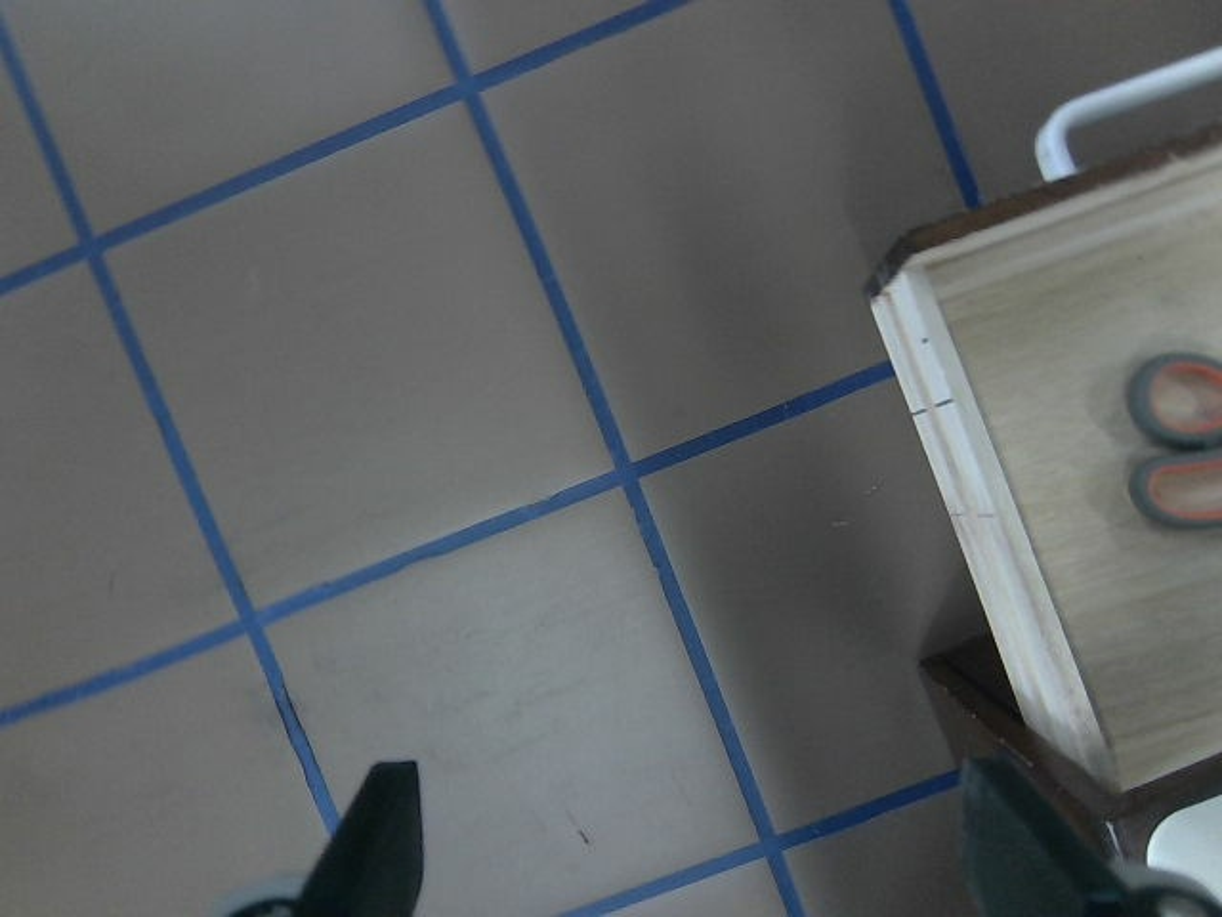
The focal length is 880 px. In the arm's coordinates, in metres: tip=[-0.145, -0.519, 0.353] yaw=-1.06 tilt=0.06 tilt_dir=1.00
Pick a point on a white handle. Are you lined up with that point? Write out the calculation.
White handle: pixel (1186, 75)
Where the gripper would land: (655, 527)
Error right in the picture ≈ 0.222 m
Error up in the picture ≈ 0.207 m
Picture right, in the arm's axes = (cos(yaw), sin(yaw)) = (cos(-1.06), sin(-1.06)) = (0.489, -0.872)
Picture up, in the arm's axes = (-sin(yaw), cos(yaw)) = (0.872, 0.489)
Move = error right * picture right + error up * picture up = 0.222 * (0.489, -0.872) + 0.207 * (0.872, 0.489) = (0.289, -0.092) m
Goal = tip + move = (-0.145, -0.519) + (0.289, -0.092) = (0.144, -0.611) m
Distance to move = sqrt(0.289^2 + (-0.092)^2) = 0.303 m
Lined up (within 0.02 m)? 0.303 >= 0.02, so no
